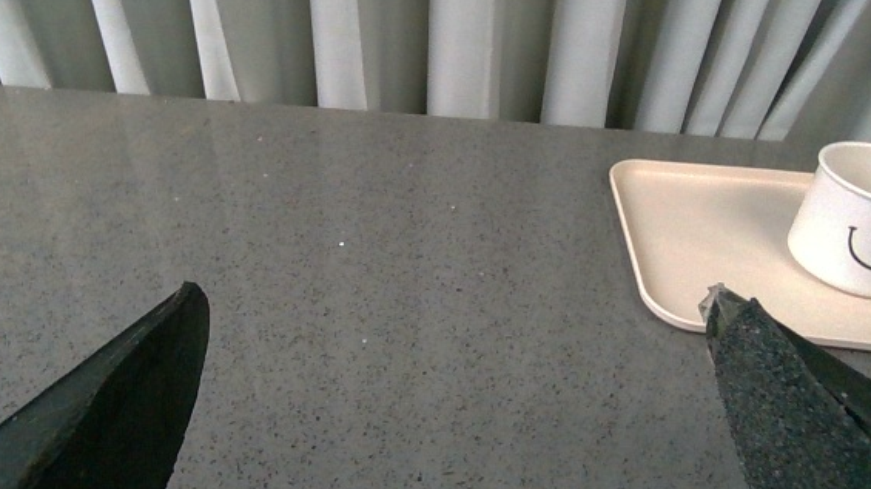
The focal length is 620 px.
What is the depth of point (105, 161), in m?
0.612
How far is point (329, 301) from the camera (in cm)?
43.7
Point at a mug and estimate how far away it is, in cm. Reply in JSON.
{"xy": [848, 239], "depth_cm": 42.0}
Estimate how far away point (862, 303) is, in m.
0.438
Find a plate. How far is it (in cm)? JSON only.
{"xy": [691, 246], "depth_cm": 49.7}
